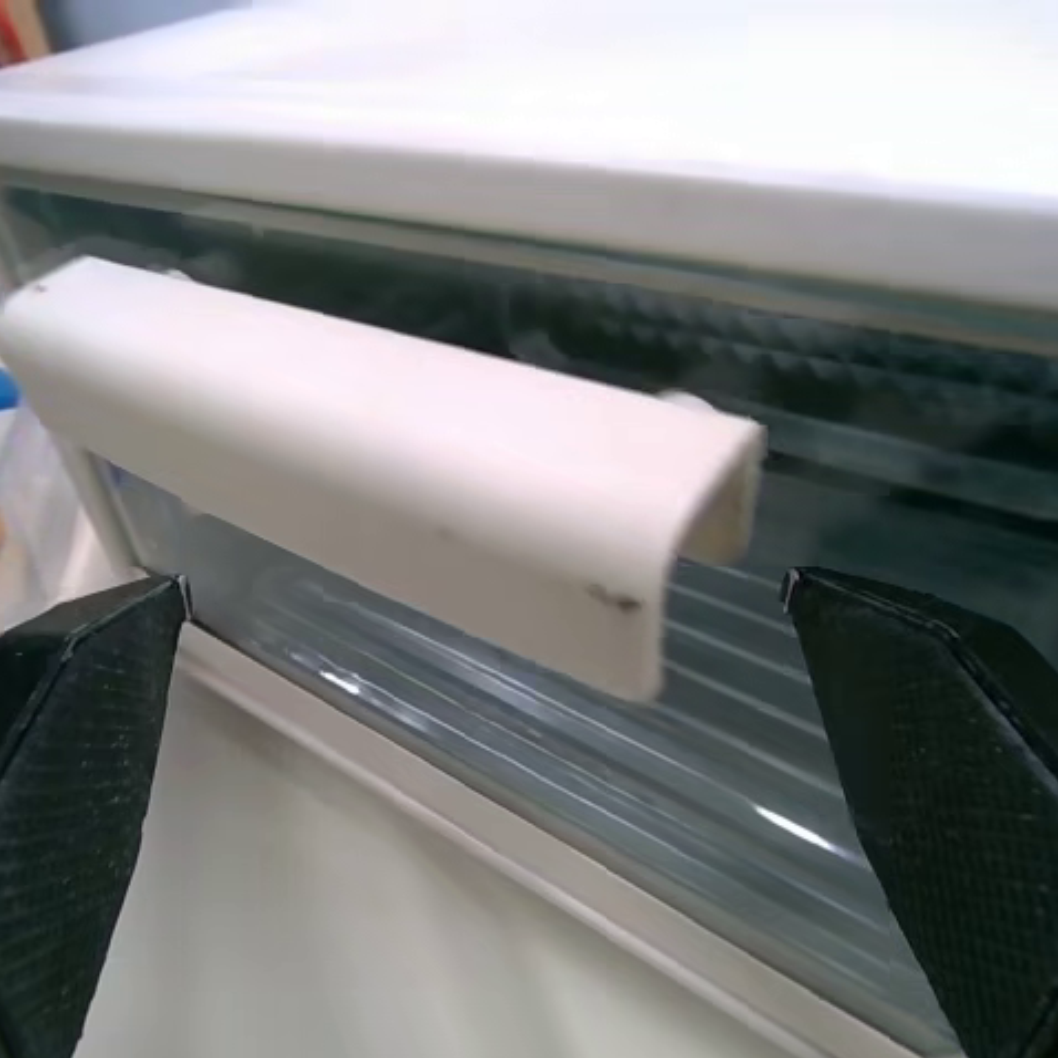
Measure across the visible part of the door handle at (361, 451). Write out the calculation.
Actual span ≈ 3.4 cm
Edges: (332, 570), (392, 332)
Span in pixels = sqrt((392 - 332)^2 + (570 - 332)^2) = 245 px
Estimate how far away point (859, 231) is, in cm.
9.1
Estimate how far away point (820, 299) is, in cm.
10.4
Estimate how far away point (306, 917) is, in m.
0.231
